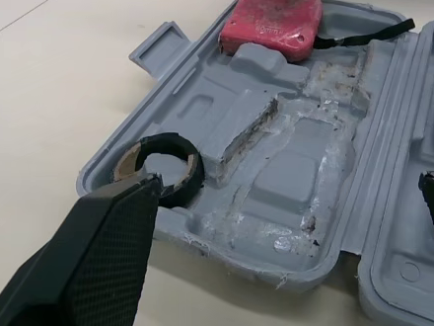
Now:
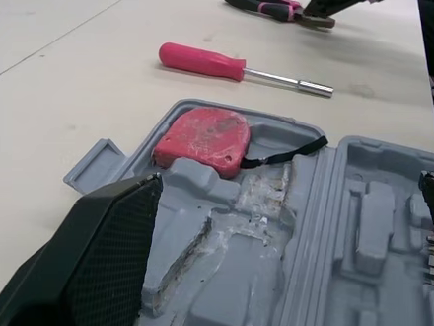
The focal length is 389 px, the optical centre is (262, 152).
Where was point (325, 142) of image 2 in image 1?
[409, 25]
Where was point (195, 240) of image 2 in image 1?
[260, 118]
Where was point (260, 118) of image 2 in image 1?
[333, 5]
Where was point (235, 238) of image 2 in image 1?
[302, 122]
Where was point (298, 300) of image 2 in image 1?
[369, 177]
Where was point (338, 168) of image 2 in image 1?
[421, 53]
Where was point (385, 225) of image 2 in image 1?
out of view
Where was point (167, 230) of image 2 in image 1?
[231, 109]
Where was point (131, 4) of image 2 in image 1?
out of view
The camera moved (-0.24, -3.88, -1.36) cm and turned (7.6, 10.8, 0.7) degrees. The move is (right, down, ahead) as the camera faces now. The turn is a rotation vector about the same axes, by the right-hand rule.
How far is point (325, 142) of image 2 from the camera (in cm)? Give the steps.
Same point in image 1: (409, 25)
Lens distortion: small
Without the rotation = (409, 25) rotated by (-7.6, -10.8, -0.7) degrees = (325, 84)
Shift in y = 84 - 142 = -58 px
Pixels from centre = 84 - 152 = -68 px
Depth = (focal length * move down - pixels from centre * move ahead) / shift = (389 * (-3.88) - (-68) * (-1.36)) / (-58) = (-1509.32 - 92.48) / (-58) = -1601.8 / (-58) = 27.6 cm
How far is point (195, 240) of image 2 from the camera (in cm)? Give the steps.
Same point in image 1: (260, 118)
Lens distortion: small
Without the rotation = (260, 118) rotated by (-7.6, -10.8, -0.7) degrees = (186, 170)
Shift in y = 170 - 240 = -70 px
Pixels from centre = 170 - 152 = 18 px
Depth = (focal length * move down - pixels from centre * move ahead) / shift = (389 * (-3.88) - 18 * (-1.36)) / (-70) = (-1509.32 - (-24.48)) / (-70) = -1484.84 / (-70) = 21.2 cm
